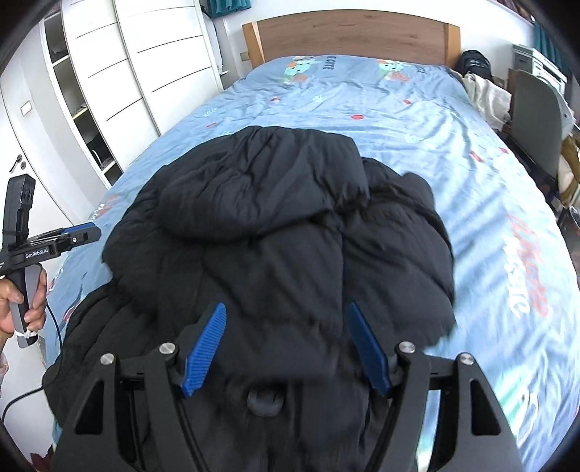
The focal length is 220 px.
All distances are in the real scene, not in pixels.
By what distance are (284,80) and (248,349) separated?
132.8 centimetres

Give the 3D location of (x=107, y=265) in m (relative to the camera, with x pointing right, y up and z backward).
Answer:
(-0.294, -0.033, -0.279)

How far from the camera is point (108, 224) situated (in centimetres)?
48.3

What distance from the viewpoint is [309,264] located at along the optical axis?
0.611 feet

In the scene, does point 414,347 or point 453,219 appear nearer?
point 414,347

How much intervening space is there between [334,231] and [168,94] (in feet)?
4.91

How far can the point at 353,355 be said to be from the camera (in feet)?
0.51

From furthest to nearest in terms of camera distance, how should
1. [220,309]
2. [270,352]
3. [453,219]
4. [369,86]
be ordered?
1. [369,86]
2. [453,219]
3. [270,352]
4. [220,309]

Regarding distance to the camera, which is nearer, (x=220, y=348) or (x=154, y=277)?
(x=220, y=348)

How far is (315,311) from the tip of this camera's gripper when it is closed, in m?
0.05

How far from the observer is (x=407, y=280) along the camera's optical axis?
6.62 inches

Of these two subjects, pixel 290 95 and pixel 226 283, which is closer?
pixel 226 283

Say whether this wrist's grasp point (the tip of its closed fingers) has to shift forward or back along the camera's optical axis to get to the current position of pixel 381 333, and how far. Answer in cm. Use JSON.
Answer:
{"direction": "back", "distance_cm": 5.0}

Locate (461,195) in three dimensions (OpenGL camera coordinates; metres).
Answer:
(0.326, 0.093, -0.315)

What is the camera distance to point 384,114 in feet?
1.85

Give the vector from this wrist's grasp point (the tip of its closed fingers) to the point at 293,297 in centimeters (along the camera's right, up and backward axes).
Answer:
(0.4, -0.5, -4.6)

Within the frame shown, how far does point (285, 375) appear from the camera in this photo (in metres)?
0.15

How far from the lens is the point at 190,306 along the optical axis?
185mm

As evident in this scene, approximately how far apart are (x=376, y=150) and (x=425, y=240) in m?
0.33

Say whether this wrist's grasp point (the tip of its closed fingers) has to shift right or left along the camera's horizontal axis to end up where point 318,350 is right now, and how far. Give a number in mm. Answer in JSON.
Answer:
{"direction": "right", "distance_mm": 23}

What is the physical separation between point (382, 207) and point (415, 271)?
7.0 cm

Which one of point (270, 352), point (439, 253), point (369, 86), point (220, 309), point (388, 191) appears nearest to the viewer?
point (220, 309)

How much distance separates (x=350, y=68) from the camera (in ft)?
3.06

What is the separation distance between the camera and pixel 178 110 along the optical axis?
116.2cm

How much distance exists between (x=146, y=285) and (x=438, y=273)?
31.7 cm

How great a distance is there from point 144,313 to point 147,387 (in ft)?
0.74

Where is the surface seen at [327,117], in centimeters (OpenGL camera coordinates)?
(12.4, 38.7, -58.9)
